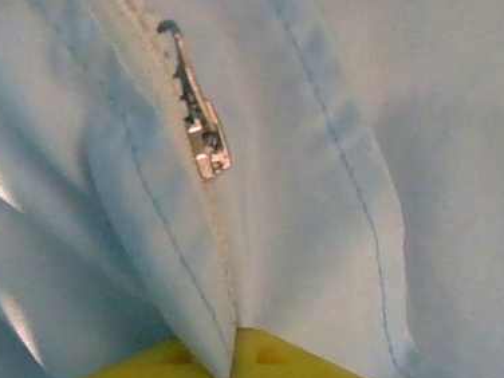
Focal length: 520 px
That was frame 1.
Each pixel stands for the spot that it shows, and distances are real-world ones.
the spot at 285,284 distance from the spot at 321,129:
32 millimeters
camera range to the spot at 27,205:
81 millimeters
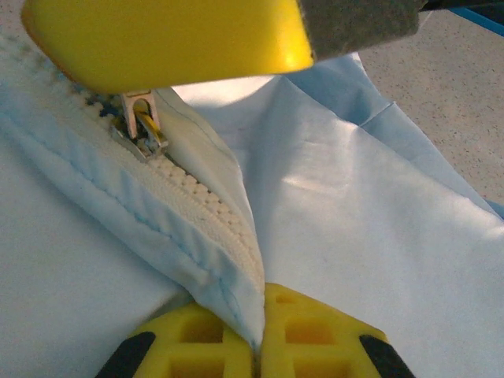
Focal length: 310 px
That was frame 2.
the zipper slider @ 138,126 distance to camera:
76 millimeters
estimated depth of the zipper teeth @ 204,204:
78 millimeters
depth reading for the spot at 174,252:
75 millimeters
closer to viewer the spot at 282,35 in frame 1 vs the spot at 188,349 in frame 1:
The spot at 188,349 in frame 1
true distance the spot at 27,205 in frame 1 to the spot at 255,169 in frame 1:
41 millimeters
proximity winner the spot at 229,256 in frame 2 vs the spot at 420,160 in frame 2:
The spot at 229,256 in frame 2
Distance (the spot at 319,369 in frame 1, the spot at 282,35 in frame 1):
65 millimeters
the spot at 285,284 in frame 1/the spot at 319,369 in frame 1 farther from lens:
The spot at 285,284 in frame 1
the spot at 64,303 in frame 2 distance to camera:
76 millimeters
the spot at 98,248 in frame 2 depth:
81 millimeters
